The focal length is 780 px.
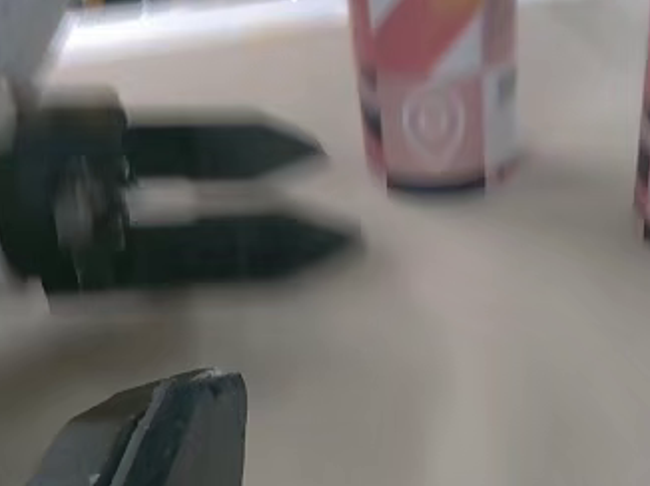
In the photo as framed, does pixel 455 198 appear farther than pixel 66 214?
Yes

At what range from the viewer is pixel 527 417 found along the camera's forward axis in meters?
0.204

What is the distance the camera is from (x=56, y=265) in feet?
0.760

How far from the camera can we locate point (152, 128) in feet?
0.975

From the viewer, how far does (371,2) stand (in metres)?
0.296

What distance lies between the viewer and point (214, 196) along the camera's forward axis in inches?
13.23

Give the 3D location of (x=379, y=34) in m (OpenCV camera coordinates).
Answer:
(0.021, -0.077, 0.299)

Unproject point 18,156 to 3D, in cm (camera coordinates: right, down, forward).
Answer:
(-8.2, -2.3, 22.8)

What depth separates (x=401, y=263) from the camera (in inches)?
10.95

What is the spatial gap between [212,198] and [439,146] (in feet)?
0.318

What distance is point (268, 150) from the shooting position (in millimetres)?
314

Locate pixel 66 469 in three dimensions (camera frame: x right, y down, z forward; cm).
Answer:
(-2.2, 2.0, 6.9)

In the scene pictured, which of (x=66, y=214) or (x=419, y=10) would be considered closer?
(x=66, y=214)

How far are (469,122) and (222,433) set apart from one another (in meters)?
0.238

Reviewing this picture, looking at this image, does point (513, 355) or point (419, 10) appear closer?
point (513, 355)

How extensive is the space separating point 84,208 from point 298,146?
10.5cm

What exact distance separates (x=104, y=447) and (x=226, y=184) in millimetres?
253

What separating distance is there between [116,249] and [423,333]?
96 millimetres

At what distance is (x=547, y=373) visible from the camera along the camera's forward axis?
217 mm

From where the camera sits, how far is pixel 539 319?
0.239m

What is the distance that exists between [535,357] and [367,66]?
141 millimetres
